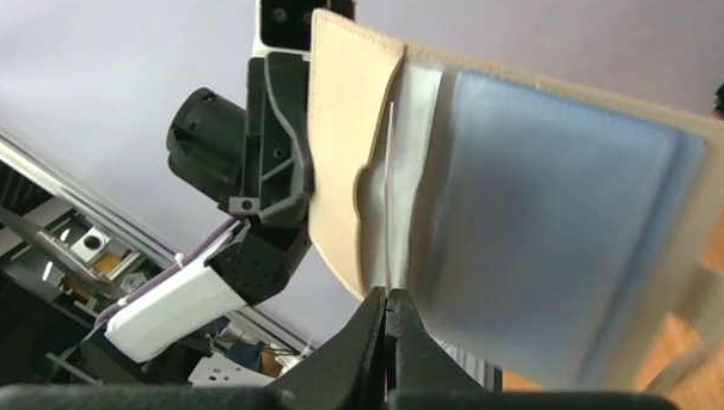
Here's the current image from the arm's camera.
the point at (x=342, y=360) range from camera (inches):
3.5
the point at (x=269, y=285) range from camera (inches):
17.0
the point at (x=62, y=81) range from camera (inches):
31.6
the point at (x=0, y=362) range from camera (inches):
170.1
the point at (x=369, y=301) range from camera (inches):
5.0
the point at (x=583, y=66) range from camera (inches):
24.1
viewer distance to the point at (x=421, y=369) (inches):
3.3
